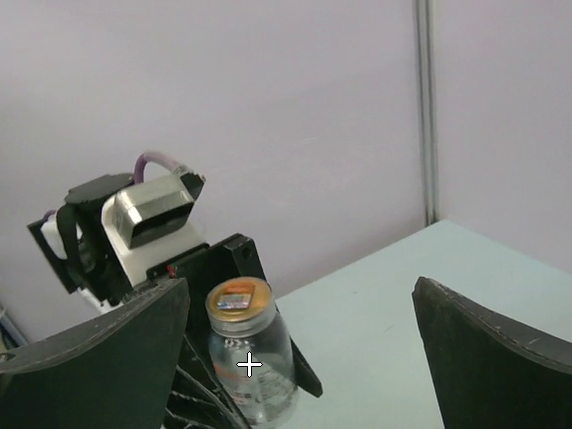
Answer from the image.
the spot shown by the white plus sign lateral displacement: left 1.2 inches
